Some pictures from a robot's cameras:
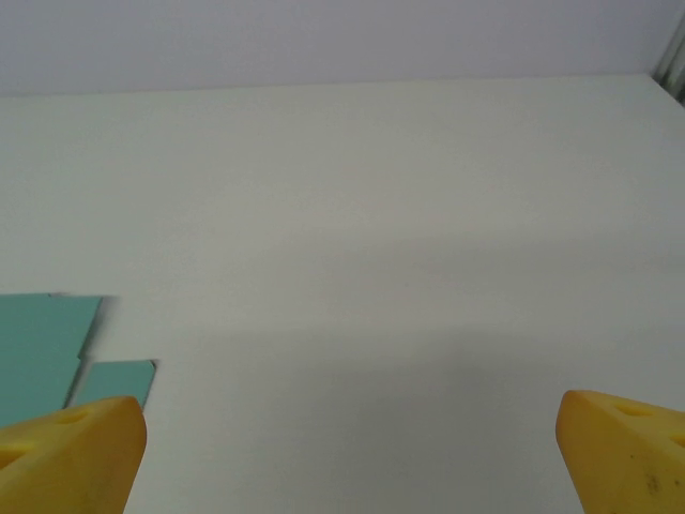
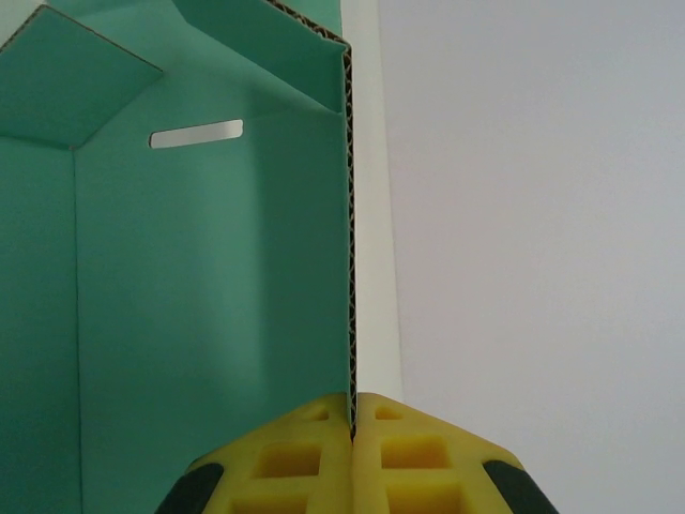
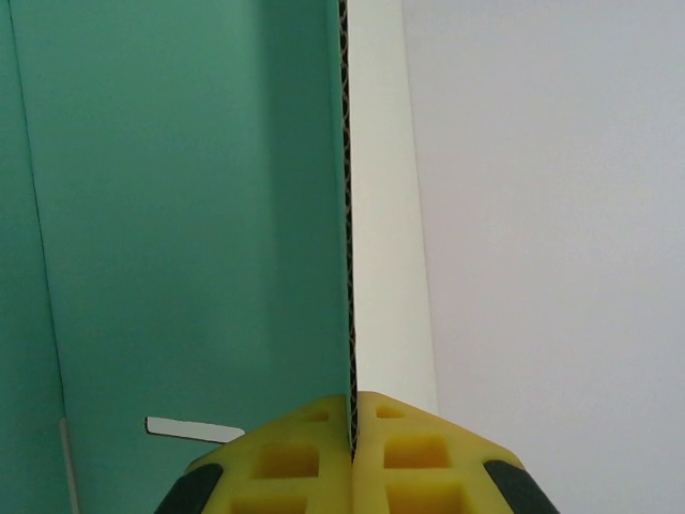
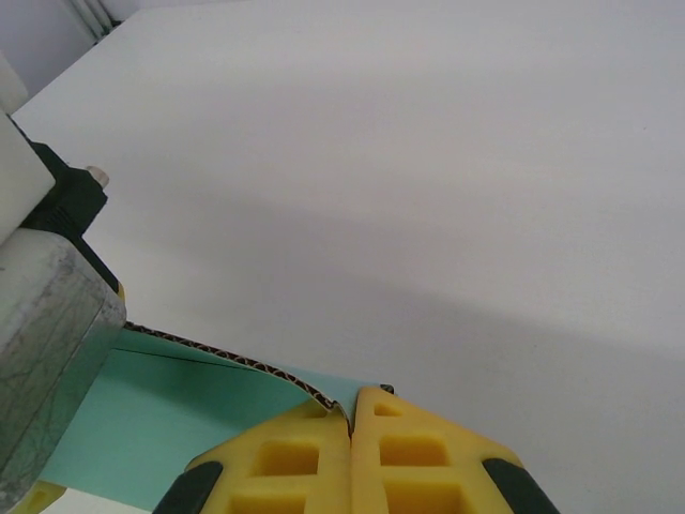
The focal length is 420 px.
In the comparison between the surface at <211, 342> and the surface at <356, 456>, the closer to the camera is the surface at <356, 456>.
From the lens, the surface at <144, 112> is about 44.1 cm away.
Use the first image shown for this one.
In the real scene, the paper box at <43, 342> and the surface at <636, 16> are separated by 53.2 cm, point to point.
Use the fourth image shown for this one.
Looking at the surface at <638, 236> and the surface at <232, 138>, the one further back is the surface at <232, 138>.
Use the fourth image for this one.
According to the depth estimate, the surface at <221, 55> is 48.0 cm from the camera.
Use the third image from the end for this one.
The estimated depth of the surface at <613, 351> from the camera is 42.0 cm.
